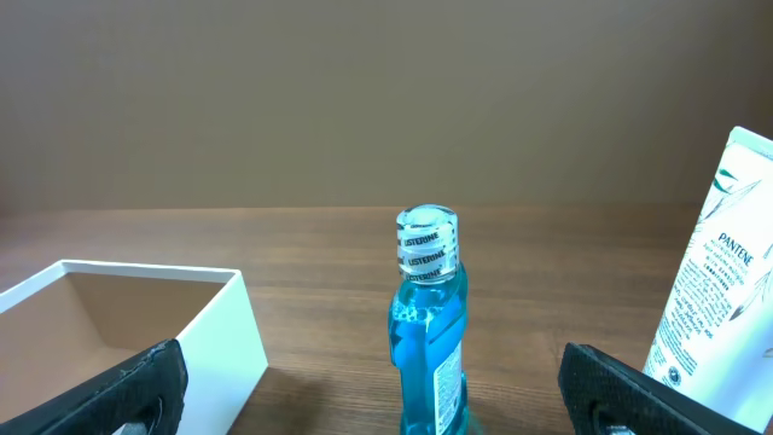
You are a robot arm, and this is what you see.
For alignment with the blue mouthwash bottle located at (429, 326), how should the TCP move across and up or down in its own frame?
You'd move 2.2cm to the right and 5.9cm down.
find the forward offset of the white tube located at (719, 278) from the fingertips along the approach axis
It's 6.3cm.
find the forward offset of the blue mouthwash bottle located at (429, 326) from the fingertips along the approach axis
It's 8.2cm.
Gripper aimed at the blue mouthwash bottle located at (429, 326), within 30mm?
No
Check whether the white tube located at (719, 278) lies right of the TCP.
Yes
